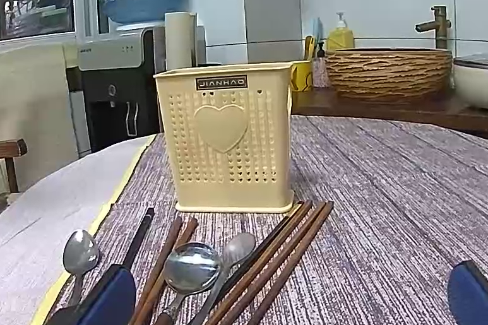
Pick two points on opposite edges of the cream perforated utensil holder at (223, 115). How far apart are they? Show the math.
Physical span ~ 13.1 cm
Edges: (165, 137), (288, 137)
Span in pixels = 288 - 165 = 123 px
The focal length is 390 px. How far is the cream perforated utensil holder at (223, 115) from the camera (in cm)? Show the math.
Depth = focal length * physical span / span in pixels = 390 * 13.1 / 123 = 41.5 cm
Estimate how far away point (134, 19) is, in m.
1.054
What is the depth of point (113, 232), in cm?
37.4
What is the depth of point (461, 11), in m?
1.189
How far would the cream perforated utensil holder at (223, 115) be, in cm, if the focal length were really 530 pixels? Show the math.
Depth = focal length * physical span / span in pixels = 530 * 13.1 / 123 = 56.4 cm
